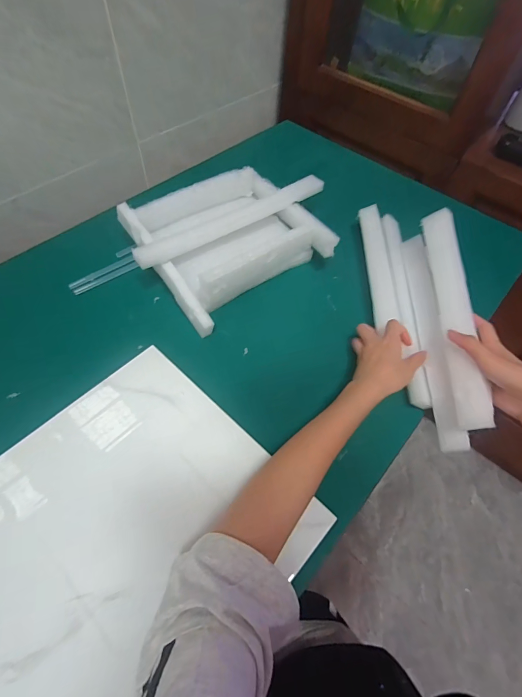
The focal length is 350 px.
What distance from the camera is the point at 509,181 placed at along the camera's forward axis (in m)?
0.621

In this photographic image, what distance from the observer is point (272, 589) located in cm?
23.7

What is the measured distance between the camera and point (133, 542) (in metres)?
0.341

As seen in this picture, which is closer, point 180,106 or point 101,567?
point 101,567

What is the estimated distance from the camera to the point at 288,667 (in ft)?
1.390

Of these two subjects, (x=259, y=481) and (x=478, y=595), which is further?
(x=478, y=595)

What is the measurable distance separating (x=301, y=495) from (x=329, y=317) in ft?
0.906

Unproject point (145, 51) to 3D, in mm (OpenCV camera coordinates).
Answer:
(-184, -474, 559)

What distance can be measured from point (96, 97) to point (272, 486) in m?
0.633

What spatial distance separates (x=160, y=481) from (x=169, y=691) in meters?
0.195

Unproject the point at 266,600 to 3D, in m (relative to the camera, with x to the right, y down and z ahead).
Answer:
(0.004, 0.168, 0.234)

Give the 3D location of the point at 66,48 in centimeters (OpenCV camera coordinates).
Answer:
(-27.2, -42.0, 49.0)

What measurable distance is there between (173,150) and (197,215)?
0.739 feet

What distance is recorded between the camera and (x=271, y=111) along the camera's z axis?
837 mm

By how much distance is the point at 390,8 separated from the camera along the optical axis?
65.6 cm

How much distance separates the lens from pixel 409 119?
0.683 m

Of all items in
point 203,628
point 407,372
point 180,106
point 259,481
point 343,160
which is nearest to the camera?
point 203,628

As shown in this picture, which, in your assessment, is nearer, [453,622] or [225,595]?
[225,595]

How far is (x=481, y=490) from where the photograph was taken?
1118 mm

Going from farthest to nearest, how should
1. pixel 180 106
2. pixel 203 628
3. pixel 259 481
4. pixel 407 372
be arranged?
pixel 180 106 > pixel 407 372 > pixel 259 481 > pixel 203 628

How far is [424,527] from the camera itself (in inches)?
40.63

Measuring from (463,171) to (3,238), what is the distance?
82.5cm

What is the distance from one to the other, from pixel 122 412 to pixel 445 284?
0.424 metres
